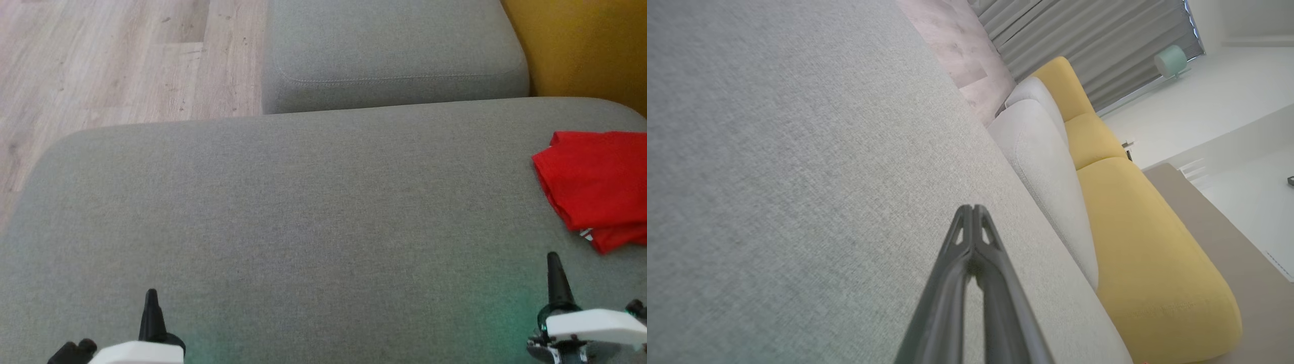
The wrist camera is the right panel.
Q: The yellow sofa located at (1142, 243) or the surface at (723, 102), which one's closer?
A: The surface at (723, 102).
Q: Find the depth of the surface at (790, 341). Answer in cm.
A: Its depth is about 10.7 centimetres.
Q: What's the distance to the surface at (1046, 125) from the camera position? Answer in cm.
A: About 116.9 centimetres.
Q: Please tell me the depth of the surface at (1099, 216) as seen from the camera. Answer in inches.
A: Looks like 45.3 inches.
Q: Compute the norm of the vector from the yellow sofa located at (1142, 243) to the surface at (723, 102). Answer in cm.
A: Estimated: 110.9 centimetres.
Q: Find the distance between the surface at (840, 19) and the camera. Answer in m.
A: Depth: 0.232 metres.
